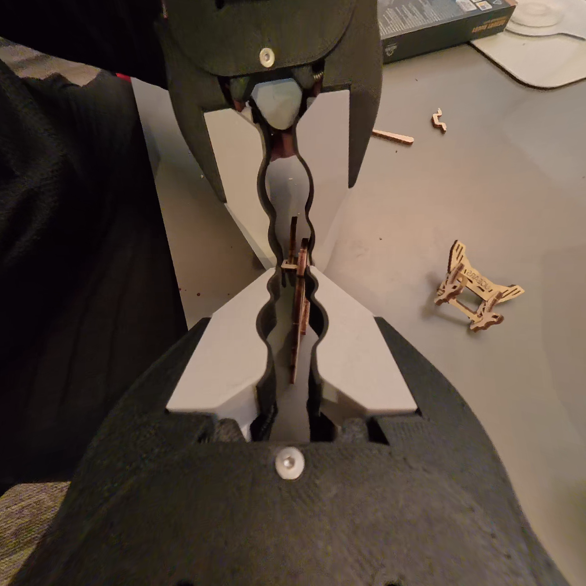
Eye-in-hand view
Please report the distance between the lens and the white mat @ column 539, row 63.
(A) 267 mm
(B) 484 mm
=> A
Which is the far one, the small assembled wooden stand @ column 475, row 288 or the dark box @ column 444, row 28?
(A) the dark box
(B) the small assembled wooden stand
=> A
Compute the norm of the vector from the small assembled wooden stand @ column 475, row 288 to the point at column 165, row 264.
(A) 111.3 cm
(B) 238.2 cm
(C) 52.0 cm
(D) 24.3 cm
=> D
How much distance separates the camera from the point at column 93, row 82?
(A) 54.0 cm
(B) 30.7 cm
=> B
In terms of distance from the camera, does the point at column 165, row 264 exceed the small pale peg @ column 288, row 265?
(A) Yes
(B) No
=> A
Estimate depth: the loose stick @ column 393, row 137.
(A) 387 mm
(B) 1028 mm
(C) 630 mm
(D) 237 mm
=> D
